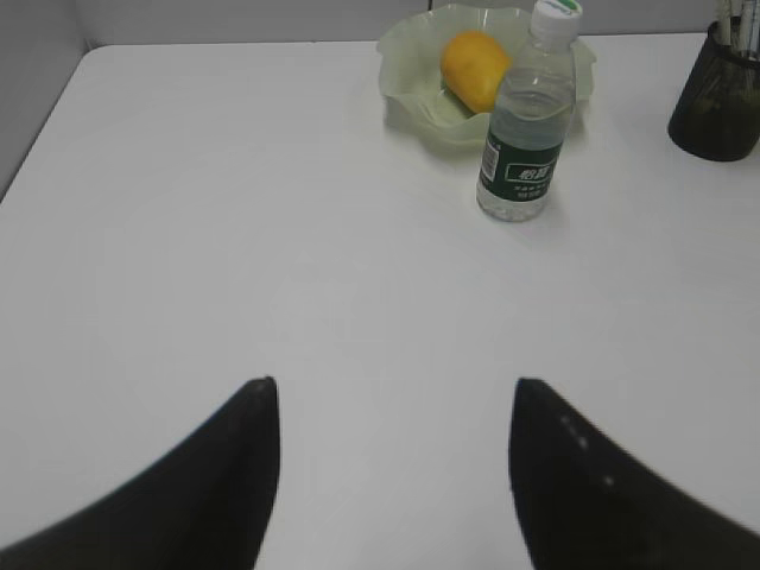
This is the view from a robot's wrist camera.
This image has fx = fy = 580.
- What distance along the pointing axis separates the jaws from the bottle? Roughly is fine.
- About 32 cm.
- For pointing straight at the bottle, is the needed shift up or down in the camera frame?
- Up.
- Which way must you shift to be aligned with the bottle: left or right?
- Right.
